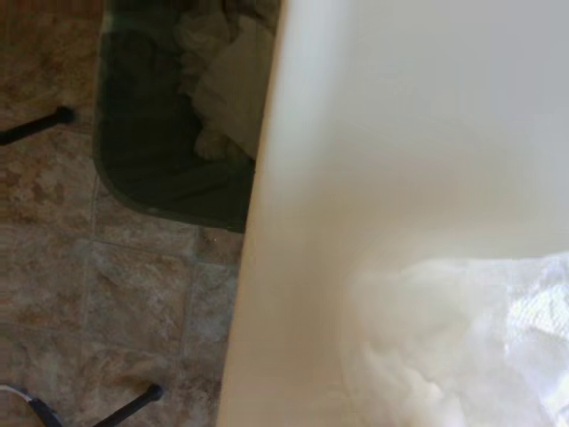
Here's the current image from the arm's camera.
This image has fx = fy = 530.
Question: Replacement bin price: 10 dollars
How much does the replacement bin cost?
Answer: 10 dollars

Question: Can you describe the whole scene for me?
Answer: The camera looks down past the edge of a smooth, pale surface with a crumpled translucent item on it. Beside it, on a brown tile-patterned floor, is a dark green bin with whitish crumpled material inside. A few thin dark rods or legs poke in from the left side.

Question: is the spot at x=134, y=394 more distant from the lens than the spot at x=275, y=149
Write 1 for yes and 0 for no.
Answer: 1

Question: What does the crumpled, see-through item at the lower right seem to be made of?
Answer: It seems to be made of thin, clear plastic.

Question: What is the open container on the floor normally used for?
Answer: Holding trash

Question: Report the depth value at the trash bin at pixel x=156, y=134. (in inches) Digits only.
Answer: 28.9

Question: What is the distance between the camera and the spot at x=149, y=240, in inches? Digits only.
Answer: 40.7

